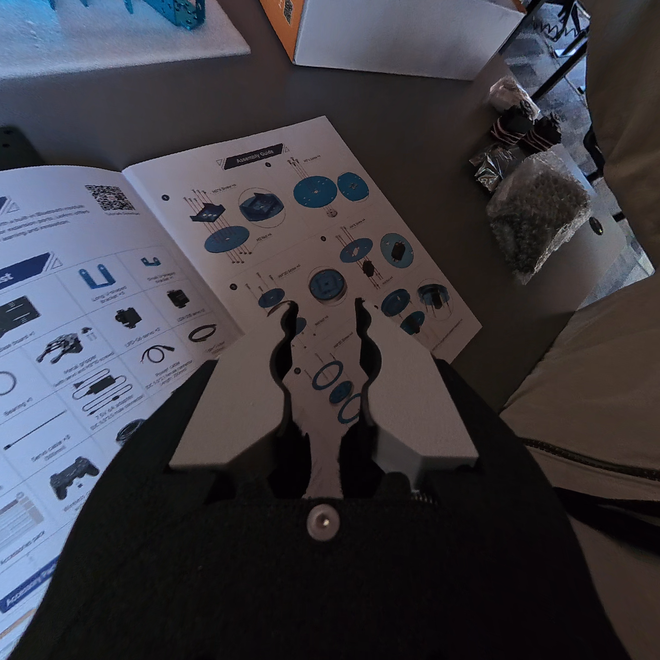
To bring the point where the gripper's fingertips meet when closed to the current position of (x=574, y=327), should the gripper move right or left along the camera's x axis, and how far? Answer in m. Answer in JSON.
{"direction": "right", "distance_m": 0.300}

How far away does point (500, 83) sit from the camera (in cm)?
44.1

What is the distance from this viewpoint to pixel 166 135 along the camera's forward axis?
0.743 ft

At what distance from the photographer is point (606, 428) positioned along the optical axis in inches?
8.04

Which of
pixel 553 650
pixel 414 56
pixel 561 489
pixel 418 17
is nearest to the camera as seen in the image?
pixel 553 650

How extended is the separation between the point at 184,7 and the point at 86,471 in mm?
393

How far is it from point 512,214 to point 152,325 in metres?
0.38

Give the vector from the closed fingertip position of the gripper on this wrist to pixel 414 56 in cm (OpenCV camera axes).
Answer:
(10.8, -33.7, 20.3)

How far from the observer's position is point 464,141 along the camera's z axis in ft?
1.27

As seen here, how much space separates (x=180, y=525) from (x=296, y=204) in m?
0.26

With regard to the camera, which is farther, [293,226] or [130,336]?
[293,226]

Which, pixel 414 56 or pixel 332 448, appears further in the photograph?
pixel 414 56

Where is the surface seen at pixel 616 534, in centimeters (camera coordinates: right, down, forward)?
(17.3, 12.3, 16.7)

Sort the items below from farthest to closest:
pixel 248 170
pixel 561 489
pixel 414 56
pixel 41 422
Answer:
pixel 414 56 > pixel 248 170 > pixel 561 489 > pixel 41 422

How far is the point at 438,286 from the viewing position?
29.6 centimetres

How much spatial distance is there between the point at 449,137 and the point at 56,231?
438 millimetres

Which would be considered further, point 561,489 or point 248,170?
point 248,170

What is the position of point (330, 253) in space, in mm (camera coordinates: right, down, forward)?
(1, -70, 255)

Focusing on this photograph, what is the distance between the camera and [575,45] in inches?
115.54

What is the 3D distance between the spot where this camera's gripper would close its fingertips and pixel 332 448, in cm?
11.5

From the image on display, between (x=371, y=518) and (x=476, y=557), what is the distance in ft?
0.06

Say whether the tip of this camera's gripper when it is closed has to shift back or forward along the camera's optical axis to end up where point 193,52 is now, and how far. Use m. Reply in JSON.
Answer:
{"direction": "forward", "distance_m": 0.102}

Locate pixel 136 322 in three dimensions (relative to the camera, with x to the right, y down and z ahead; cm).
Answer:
(-11.6, -0.4, 16.7)

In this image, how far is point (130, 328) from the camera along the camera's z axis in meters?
0.16

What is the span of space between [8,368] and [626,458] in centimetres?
36.5

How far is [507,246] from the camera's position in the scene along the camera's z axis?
0.34m

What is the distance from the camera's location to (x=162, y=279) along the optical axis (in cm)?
18.4
